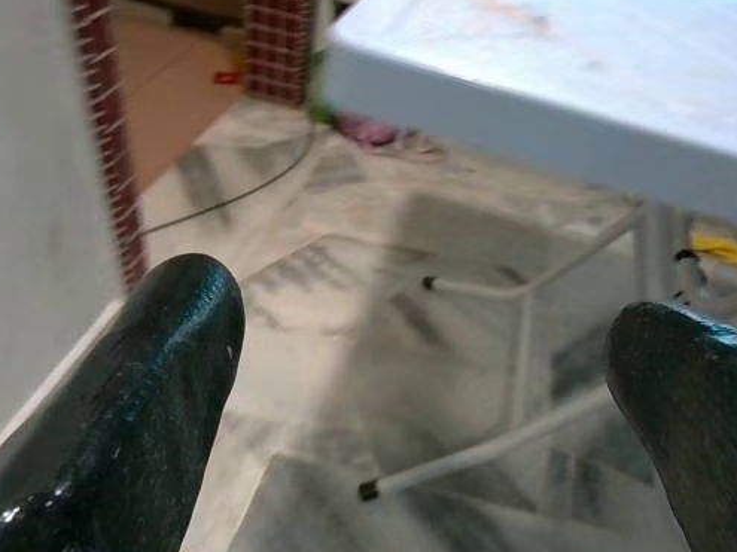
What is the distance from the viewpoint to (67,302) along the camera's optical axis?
0.866 m

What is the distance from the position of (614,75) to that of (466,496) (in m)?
0.708

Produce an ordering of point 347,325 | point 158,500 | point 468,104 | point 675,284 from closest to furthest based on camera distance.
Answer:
point 158,500
point 468,104
point 675,284
point 347,325

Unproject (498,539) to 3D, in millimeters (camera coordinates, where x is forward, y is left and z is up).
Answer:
(863, -187, -382)

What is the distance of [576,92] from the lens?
329 millimetres

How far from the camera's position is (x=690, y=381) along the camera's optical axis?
0.262 feet

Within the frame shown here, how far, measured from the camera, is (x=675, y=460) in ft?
0.271

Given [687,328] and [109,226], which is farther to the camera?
[109,226]

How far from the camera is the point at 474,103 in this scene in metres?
0.332

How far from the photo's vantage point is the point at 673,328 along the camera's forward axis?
0.086 metres

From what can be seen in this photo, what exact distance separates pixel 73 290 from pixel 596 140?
0.777 m

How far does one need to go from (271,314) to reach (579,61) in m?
0.824

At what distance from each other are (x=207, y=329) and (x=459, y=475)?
90.5 centimetres

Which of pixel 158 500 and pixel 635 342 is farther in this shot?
pixel 635 342

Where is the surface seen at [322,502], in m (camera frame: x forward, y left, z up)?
(0.869, 0.067, -0.327)

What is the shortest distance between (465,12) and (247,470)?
0.717 m

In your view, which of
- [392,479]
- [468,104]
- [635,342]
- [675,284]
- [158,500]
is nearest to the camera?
[158,500]

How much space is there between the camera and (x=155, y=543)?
0.069 meters

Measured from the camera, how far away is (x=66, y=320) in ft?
2.861

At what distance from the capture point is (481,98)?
33.0 centimetres

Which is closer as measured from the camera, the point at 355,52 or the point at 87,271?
the point at 355,52

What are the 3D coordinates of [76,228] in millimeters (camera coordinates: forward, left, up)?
(842, 404, 66)

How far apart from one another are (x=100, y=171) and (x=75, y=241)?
104mm
